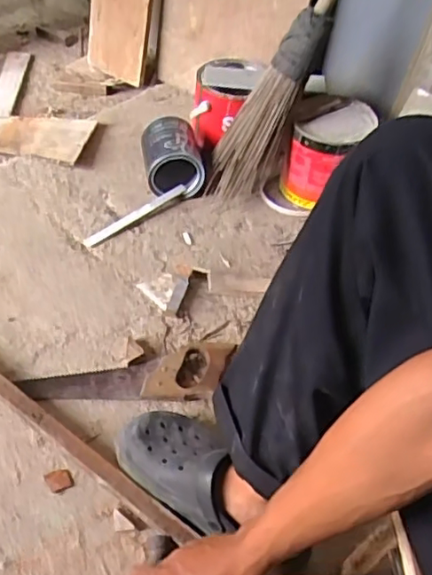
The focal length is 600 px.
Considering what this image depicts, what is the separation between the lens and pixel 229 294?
1014 millimetres

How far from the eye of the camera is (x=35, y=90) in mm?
1475

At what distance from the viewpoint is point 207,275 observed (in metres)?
1.035

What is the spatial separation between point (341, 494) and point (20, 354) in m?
0.599

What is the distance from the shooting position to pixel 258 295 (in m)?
1.017

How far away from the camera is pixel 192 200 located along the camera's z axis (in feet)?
3.847

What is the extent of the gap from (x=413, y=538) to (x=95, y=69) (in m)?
1.328

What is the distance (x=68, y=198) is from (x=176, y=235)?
234mm

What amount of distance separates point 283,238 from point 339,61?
34.3cm

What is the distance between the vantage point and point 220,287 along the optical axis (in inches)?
40.24

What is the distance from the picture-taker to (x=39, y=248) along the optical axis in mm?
1034

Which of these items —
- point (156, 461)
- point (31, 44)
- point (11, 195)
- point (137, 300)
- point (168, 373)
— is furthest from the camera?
point (31, 44)

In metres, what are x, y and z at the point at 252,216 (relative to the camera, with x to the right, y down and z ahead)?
(0.068, -0.137, 1.180)

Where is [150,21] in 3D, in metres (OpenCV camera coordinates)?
(-0.155, -0.612, 1.408)

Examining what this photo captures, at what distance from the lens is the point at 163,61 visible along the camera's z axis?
152.2cm

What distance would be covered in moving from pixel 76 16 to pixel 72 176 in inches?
33.72

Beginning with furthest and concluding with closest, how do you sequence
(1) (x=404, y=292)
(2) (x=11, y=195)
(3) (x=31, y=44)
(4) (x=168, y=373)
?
(3) (x=31, y=44) > (2) (x=11, y=195) > (4) (x=168, y=373) > (1) (x=404, y=292)

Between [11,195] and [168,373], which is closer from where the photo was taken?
[168,373]

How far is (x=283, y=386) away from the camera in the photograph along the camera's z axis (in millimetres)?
602

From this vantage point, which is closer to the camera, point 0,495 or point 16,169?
point 0,495

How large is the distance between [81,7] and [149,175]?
0.936 metres

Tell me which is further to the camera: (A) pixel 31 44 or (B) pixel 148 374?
(A) pixel 31 44

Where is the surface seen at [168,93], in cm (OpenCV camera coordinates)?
(-11.8, -46.1, 145.0)
